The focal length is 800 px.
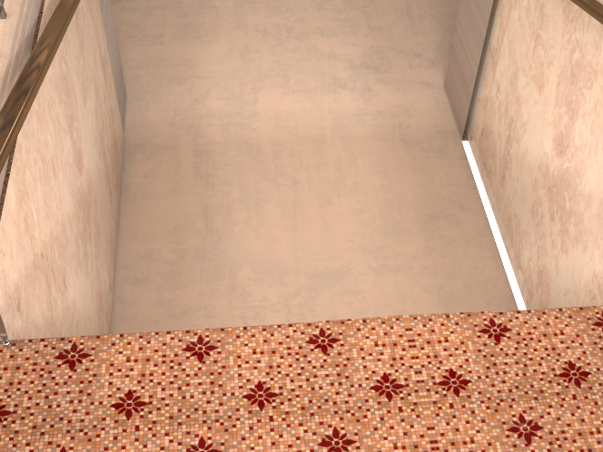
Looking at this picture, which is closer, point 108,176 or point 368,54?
point 108,176

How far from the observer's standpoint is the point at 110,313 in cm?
746

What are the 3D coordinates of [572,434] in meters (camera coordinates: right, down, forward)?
(1.18, 0.90, 3.37)

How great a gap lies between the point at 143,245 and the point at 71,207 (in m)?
2.18

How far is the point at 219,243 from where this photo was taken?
8221mm

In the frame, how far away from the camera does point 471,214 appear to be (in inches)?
340

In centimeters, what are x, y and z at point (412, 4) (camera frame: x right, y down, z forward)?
(158, -311, 1160)

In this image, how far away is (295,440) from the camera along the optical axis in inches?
131

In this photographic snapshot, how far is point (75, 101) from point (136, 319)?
2116mm

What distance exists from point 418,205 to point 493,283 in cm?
129

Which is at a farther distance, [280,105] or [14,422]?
[280,105]

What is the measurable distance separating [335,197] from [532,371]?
5297mm

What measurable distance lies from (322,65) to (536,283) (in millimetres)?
4431

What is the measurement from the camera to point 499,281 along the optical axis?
26.1ft

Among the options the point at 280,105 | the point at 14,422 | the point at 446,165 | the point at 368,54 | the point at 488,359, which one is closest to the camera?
the point at 14,422

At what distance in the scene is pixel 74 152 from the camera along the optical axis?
6329 millimetres

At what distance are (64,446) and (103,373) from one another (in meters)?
0.38

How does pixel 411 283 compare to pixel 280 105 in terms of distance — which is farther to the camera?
pixel 280 105

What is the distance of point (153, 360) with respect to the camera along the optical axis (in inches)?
142

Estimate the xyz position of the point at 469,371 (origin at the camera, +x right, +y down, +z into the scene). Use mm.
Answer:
(770, 665, 3591)

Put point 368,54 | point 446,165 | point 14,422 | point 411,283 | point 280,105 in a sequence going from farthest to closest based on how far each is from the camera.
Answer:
point 368,54, point 280,105, point 446,165, point 411,283, point 14,422

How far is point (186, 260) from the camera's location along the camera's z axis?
8044mm

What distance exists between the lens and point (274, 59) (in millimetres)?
10541
